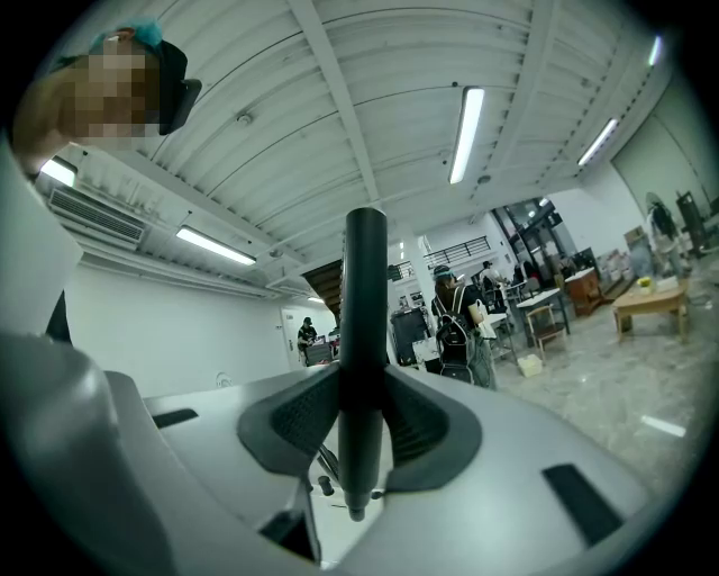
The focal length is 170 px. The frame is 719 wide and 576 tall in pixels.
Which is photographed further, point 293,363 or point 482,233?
point 482,233

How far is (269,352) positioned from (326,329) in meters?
2.592

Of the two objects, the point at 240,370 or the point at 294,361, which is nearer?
the point at 240,370

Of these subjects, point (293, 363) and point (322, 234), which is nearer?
point (322, 234)

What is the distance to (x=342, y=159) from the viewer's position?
1508 millimetres

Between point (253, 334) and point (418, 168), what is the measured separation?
4.213 metres

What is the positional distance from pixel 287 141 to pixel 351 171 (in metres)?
0.762

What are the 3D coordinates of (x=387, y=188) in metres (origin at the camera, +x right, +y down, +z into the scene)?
(0.330, -1.285, 2.074)

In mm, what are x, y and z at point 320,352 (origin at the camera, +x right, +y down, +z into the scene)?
(-755, 1237, 2908)

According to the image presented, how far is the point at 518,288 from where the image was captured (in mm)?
3164

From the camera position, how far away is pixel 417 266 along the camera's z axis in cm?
265.6

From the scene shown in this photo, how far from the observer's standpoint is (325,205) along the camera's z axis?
209.9 cm

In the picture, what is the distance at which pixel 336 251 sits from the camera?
3072 mm

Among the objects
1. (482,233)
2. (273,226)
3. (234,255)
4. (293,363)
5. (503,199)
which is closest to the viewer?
(234,255)

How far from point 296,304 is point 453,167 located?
198.99 inches

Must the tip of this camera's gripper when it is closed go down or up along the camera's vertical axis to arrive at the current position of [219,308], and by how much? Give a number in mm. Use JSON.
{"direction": "down", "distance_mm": 403}

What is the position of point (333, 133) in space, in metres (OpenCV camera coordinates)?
(-0.263, -1.360, 1.213)

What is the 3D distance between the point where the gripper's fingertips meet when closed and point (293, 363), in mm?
4813

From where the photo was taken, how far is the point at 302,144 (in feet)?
4.045

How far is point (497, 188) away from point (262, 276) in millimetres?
5124

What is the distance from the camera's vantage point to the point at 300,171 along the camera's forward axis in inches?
59.33

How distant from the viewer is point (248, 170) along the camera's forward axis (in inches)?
50.10

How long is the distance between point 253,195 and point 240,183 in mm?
201

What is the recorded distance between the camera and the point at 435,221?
9.105 feet

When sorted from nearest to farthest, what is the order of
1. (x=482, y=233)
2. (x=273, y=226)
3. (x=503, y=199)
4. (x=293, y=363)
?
(x=273, y=226) → (x=503, y=199) → (x=293, y=363) → (x=482, y=233)

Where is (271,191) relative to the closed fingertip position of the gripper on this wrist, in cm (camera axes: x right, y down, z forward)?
(-100.5, -108.5, 150.9)

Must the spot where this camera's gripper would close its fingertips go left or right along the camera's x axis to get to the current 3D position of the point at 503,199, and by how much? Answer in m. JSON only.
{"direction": "right", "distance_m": 2.736}
